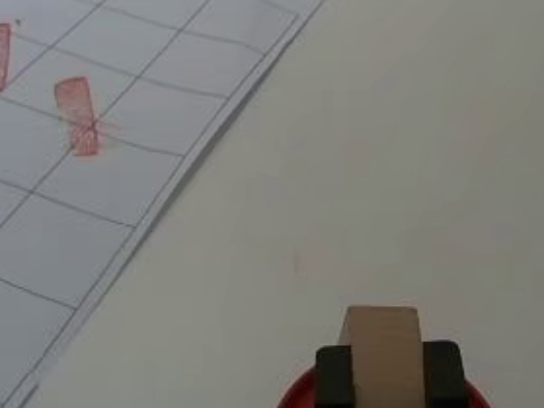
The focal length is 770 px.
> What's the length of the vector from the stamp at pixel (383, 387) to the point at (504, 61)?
19.8 centimetres
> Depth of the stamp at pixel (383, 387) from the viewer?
16.5 centimetres
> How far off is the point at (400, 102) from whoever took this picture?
29.9 centimetres
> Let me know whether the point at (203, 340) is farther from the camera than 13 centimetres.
yes
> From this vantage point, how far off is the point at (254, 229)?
25.6 centimetres
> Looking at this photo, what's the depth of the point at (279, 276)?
24.5 centimetres
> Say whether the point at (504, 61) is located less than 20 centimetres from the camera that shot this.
no
